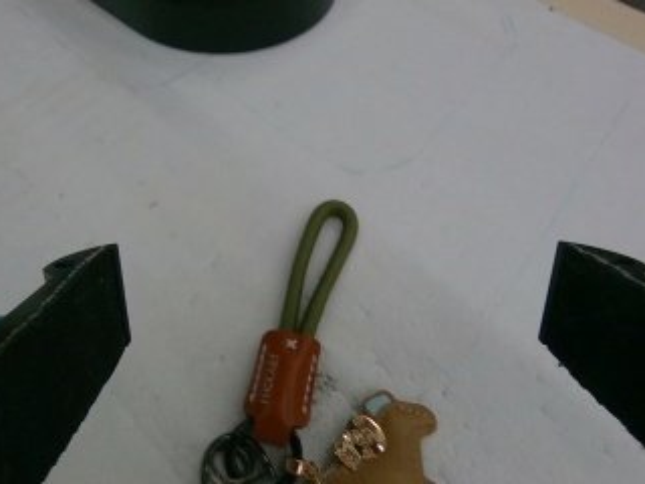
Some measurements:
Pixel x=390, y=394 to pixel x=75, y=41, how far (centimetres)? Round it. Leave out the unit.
26
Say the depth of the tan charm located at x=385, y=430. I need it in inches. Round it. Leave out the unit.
6
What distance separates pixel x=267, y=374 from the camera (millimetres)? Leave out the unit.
157
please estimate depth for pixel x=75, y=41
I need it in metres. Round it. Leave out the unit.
0.24
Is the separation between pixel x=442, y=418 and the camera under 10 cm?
nope
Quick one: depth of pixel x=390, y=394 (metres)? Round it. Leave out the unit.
0.17
